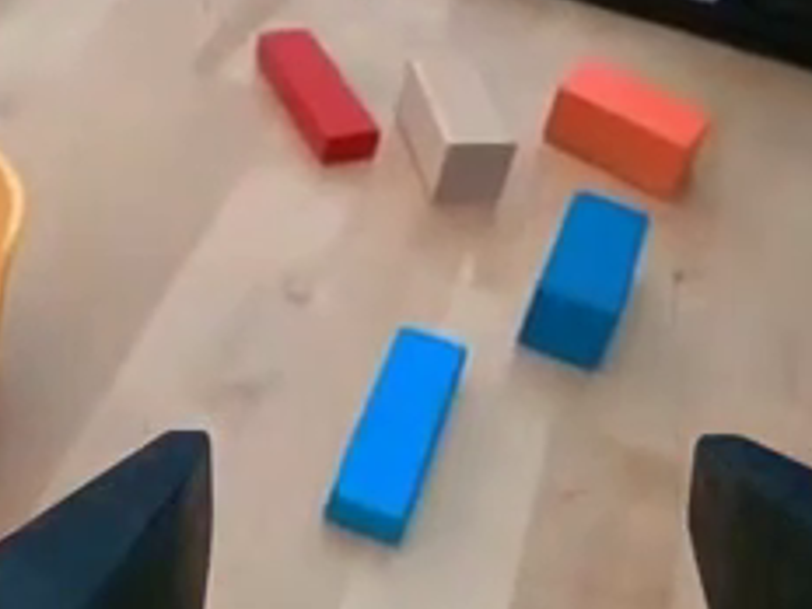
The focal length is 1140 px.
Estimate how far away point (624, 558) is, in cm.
35.3
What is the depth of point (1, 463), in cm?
34.2
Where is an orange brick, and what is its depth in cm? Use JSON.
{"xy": [624, 120], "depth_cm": 47.1}
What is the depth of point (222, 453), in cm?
35.8
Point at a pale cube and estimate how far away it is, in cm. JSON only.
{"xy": [453, 120], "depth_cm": 45.0}
